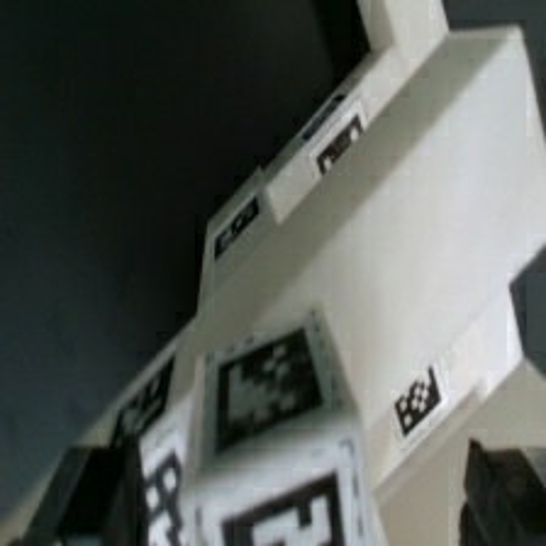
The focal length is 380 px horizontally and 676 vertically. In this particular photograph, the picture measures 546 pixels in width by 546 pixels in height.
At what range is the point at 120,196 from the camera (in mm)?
182

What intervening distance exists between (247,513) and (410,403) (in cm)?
14.6

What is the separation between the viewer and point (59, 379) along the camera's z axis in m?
0.192

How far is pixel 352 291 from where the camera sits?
0.316 feet

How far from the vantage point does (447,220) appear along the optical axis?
3.79 inches

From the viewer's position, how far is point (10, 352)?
18.7 cm

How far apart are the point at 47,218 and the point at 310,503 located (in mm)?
163

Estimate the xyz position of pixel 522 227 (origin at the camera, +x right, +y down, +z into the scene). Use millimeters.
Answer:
(62, -6, 98)

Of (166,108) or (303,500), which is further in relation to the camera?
(166,108)

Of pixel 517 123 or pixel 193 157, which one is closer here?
pixel 517 123

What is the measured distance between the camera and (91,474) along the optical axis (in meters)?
0.074

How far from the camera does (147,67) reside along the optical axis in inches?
6.86

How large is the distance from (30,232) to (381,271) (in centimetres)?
16.3

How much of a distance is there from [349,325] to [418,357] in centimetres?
2.0

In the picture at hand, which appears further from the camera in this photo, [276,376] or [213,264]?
[213,264]

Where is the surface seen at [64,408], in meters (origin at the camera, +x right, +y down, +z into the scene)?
(-0.107, 0.040, 0.195)

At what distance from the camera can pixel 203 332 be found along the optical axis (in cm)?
11.2

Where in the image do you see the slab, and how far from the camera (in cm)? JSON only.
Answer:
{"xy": [391, 232], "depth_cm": 9.5}
